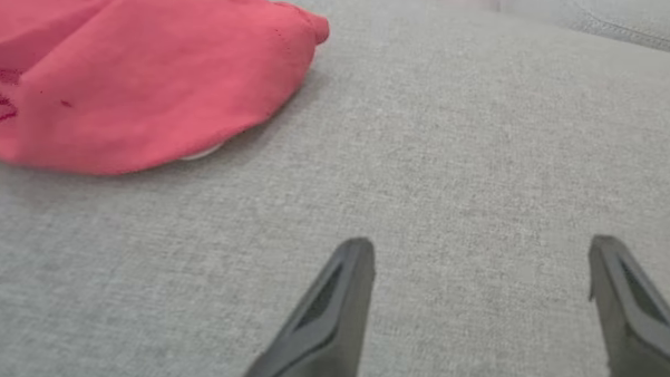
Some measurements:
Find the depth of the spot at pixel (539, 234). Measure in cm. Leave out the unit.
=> 18.3
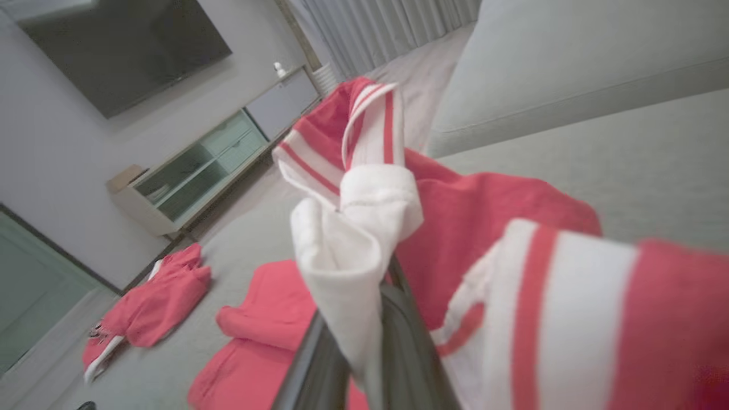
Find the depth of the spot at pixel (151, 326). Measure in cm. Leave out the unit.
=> 33.7
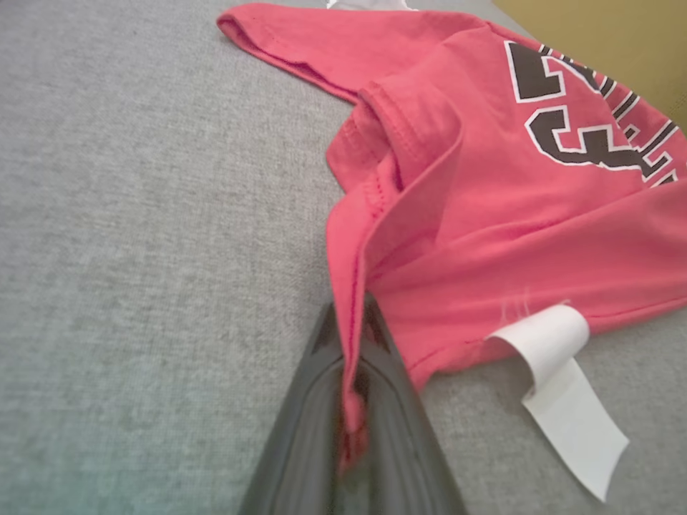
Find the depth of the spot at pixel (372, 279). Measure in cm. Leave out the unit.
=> 10.1
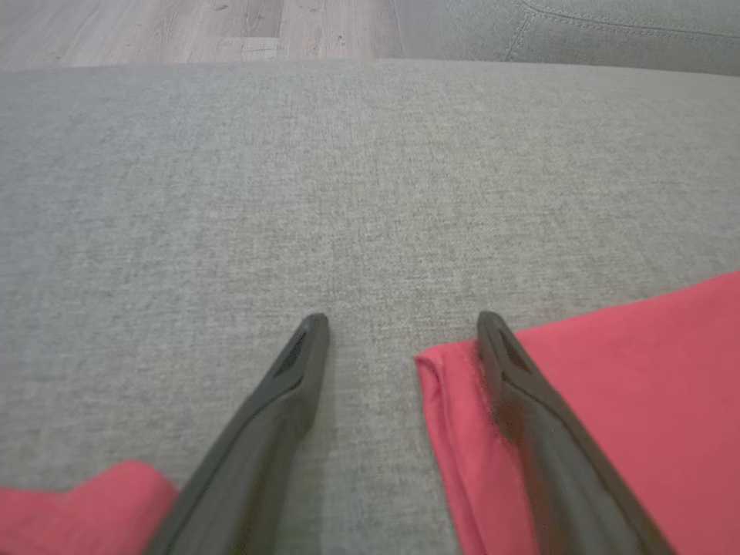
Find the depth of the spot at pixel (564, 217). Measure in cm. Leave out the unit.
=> 12.4
